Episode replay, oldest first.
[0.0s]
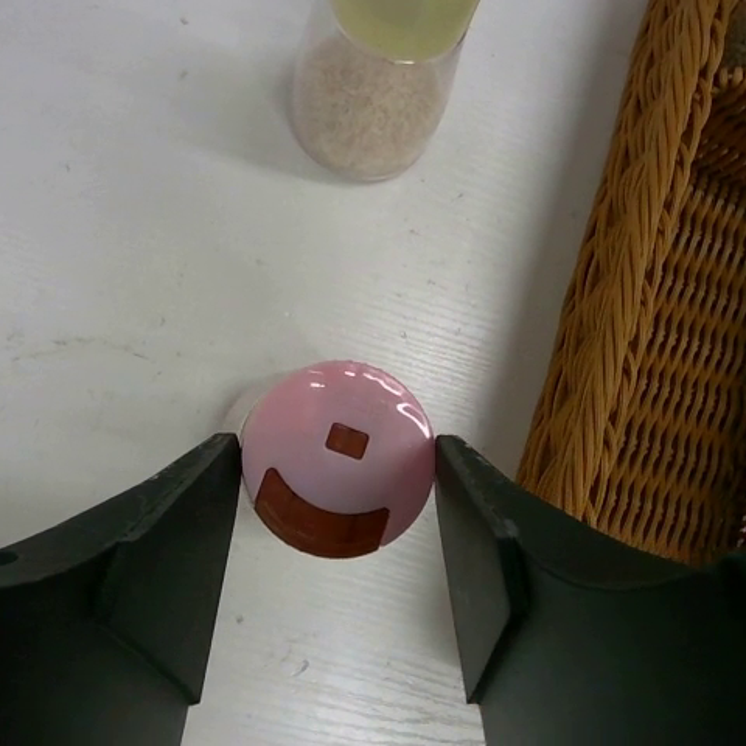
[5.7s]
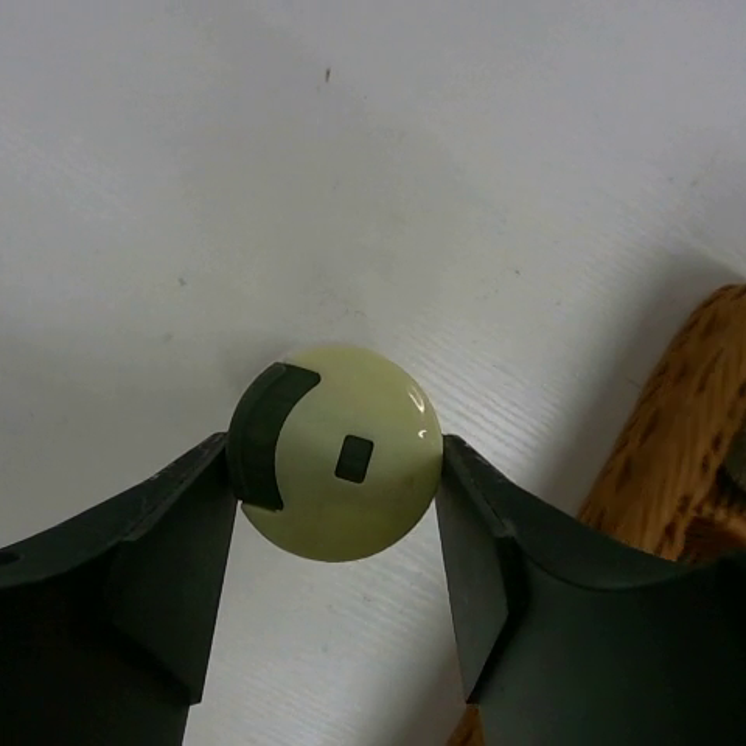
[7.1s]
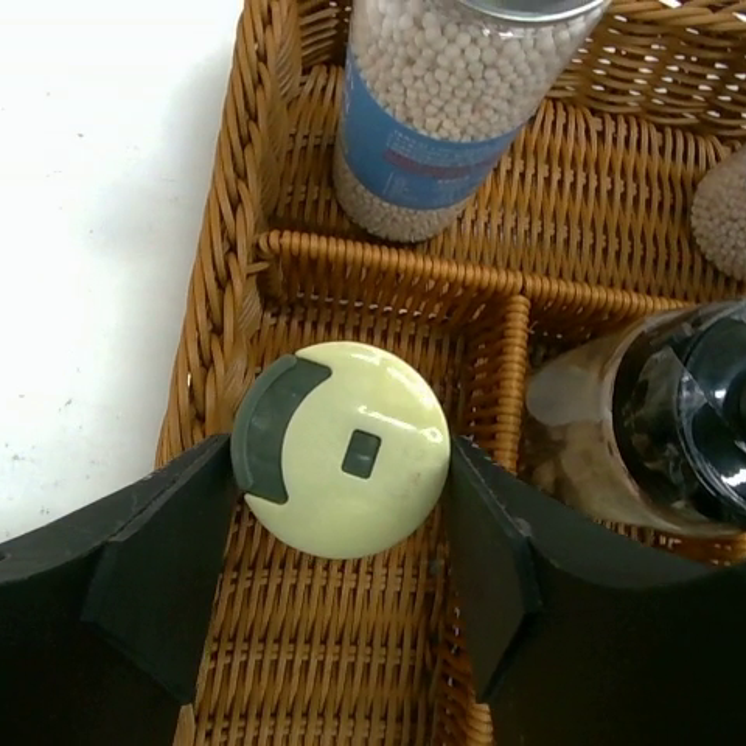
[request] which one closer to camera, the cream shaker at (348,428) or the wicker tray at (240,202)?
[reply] cream shaker
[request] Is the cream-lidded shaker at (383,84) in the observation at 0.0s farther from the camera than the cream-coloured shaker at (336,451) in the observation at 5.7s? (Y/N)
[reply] Y.
